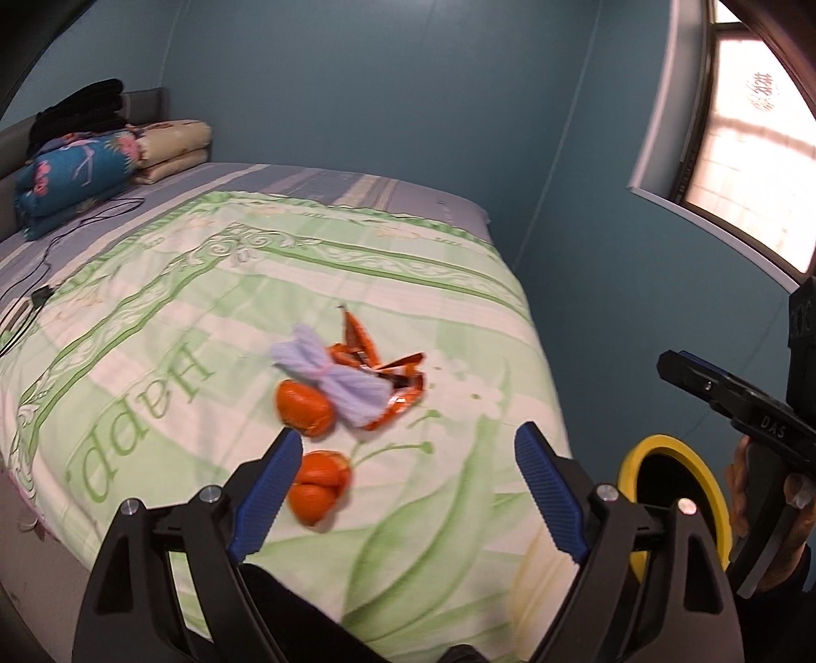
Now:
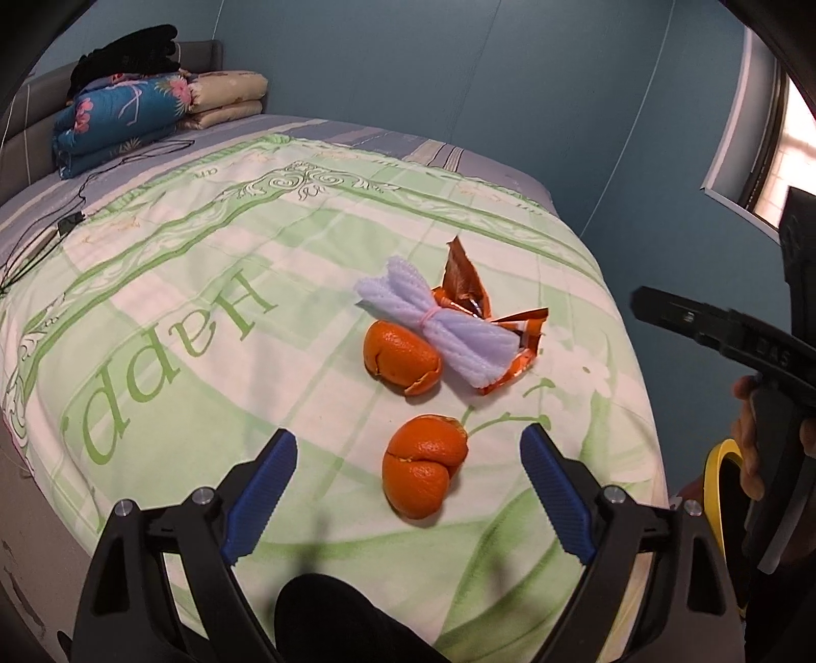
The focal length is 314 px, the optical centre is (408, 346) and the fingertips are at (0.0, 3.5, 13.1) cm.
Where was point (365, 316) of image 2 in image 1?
[279, 375]
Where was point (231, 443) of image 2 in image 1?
[187, 480]
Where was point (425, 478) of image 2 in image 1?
[306, 496]
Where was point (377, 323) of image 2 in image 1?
[284, 382]
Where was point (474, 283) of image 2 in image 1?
[362, 338]
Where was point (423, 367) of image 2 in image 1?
[315, 415]
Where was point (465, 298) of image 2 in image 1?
[356, 351]
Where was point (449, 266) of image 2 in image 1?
[343, 325]
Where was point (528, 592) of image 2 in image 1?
[410, 584]
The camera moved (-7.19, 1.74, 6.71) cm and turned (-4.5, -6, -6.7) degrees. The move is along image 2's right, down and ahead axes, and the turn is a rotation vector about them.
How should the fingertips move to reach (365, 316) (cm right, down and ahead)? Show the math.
In image 1: (279, 375)
Lens distortion: too large to triangulate
Depth by eye ≈ 28.0 cm
Right of the camera = (x − centre x) × depth / focal length = (365 − 408) × 28.0 / 314 = -3.8 cm
Down from the camera = (y − centre y) × depth / focal length = (316 − 346) × 28.0 / 314 = -2.7 cm
Offset = (right, down, depth) − fingertips = (-3.8, -2.7, 28.0) − (0.0, 3.5, 13.1) = (-3.8, -6.2, 14.9) cm
Between the fingers? no
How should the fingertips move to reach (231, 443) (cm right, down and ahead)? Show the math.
In image 1: (187, 480)
Lens distortion: too large to triangulate
Depth by eye ≈ 17.2 cm
Right of the camera ≈ -11.4 cm
Down from the camera ≈ 6.2 cm
Offset = (right, down, depth) − fingertips = (-11.4, 6.2, 17.2) − (0.0, 3.5, 13.1) = (-11.4, 2.7, 4.1) cm
Between the fingers? no
